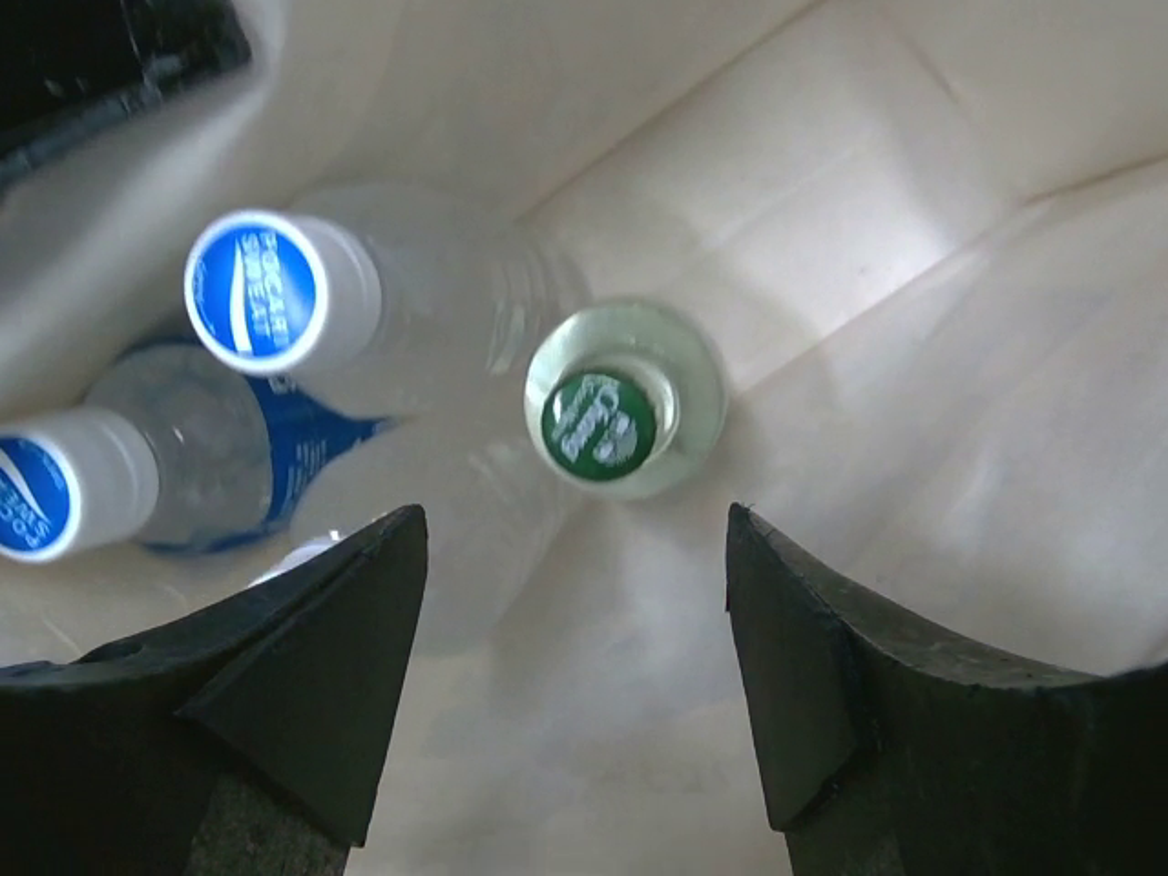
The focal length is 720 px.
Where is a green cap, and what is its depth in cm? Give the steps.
Location: (597, 420)
Edges: (542, 426), (656, 426)
Apparent span = 656 - 542 = 114 px
True span: about 2.6 cm
Distance = focal length * true span / apparent span = 720 * 2.6 / 114 = 16.4 cm
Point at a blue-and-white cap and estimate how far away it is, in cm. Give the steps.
Location: (281, 287)
Edges: (282, 214), (282, 373)
Apparent span = 373 - 214 = 159 px
True span: about 2.9 cm
Distance = focal length * true span / apparent span = 720 * 2.9 / 159 = 13.1 cm
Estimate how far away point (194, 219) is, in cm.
17.2
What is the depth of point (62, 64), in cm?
11.5
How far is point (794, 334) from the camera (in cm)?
31.9
